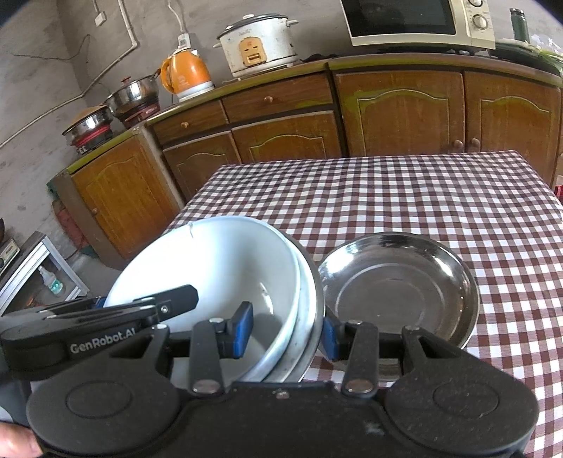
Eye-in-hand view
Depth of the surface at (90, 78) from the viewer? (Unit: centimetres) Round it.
128 cm
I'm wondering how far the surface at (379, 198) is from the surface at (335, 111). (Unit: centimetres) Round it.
40 cm
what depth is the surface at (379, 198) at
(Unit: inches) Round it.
18 in
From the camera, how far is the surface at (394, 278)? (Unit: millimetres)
325 mm
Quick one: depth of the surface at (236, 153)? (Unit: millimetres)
905 mm
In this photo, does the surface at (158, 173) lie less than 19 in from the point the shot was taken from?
No
